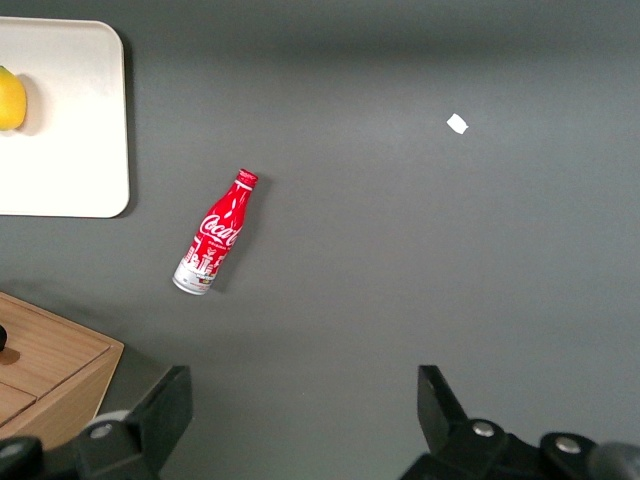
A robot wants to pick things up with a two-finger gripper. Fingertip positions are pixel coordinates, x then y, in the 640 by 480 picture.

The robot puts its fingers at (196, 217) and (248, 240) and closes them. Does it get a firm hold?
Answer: Yes

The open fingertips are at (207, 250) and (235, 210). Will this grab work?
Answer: No

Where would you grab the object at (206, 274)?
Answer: [[199, 218], [243, 242]]

